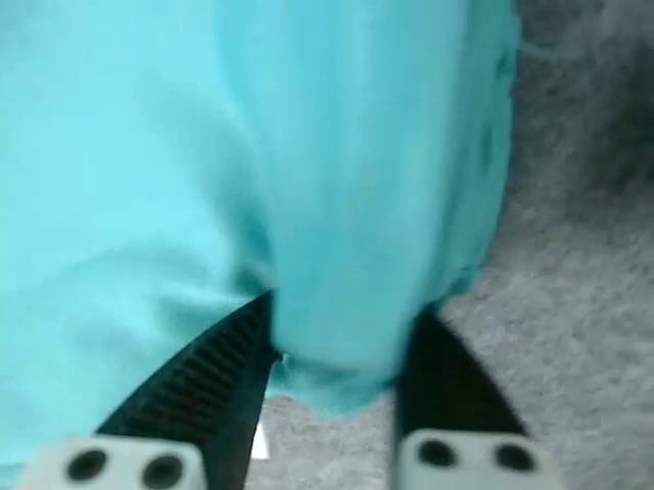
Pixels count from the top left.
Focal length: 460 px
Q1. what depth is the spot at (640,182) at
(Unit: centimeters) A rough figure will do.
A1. About 10 centimeters.

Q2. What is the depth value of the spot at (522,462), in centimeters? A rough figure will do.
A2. About 7 centimeters.

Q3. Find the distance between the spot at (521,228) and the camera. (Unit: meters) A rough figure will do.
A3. About 0.11 meters.

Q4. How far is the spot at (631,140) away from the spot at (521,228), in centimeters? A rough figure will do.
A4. About 3 centimeters.

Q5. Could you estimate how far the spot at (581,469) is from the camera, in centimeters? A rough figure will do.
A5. About 17 centimeters.

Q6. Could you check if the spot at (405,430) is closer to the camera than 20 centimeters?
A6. Yes.

